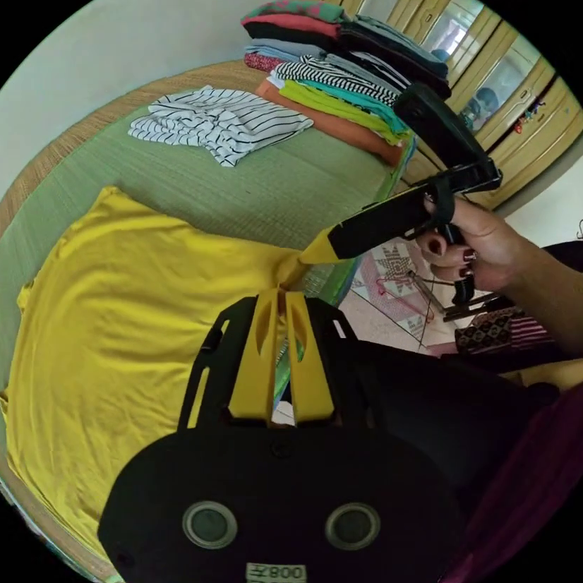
**Question:** How far back from the lens is the spot at (369, 200)? Give it in centimetres.
**Answer:** roughly 28.9 centimeters

**Question:** The spot at (238, 236) is less than 8.9 centimeters from camera, true?
**Answer:** no

**Question:** How far is the spot at (171, 233) from me, looking through this camera? Give it in centimetres.
**Answer:** roughly 19.8 centimeters

**Question:** Give the depth of the spot at (160, 239) relative to the camera. Give it in centimetres.
**Answer:** roughly 19.4 centimeters

**Question:** Along the viewing direction, how far away is the spot at (214, 240)? Give it in centimetres.
**Answer:** roughly 19.8 centimeters

**Question:** need distance the spot at (160, 239) to the spot at (238, 236)
Give it in centimetres.
**Answer:** roughly 9.4 centimeters

